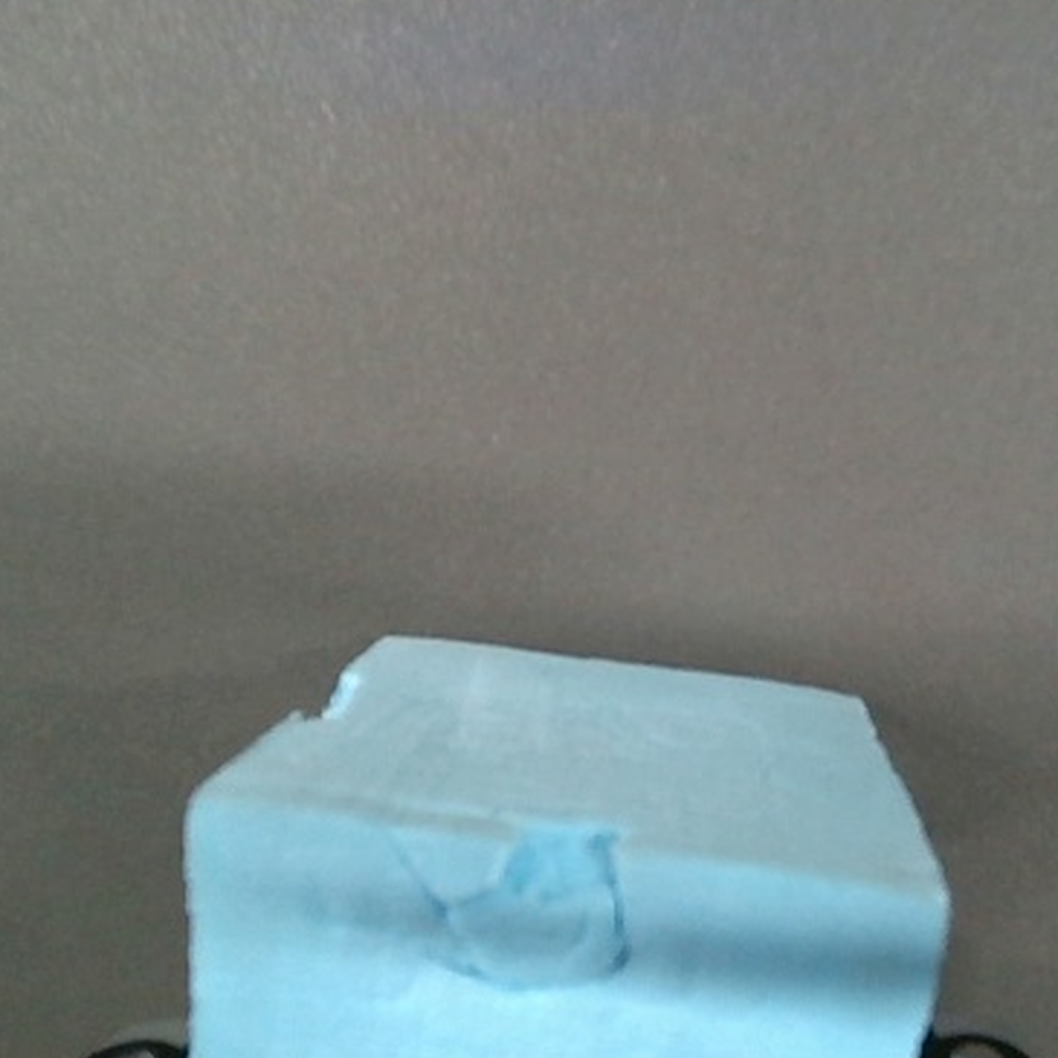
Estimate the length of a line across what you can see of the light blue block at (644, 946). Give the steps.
Real span ≈ 6.1 cm
Endpoints: (192, 946), (940, 946)
Span in the image = 940 - 192 = 748 px
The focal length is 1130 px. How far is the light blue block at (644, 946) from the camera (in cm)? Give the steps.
Depth = focal length × real span / span in the image = 1130 × 6.1 / 748 = 9.2 cm
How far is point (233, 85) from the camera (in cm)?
13.2
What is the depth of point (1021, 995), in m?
0.149
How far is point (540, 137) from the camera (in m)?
0.132
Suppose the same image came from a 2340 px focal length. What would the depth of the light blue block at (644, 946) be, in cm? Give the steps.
Depth = focal length × real span / span in the image = 2340 × 6.1 / 748 = 19.1 cm
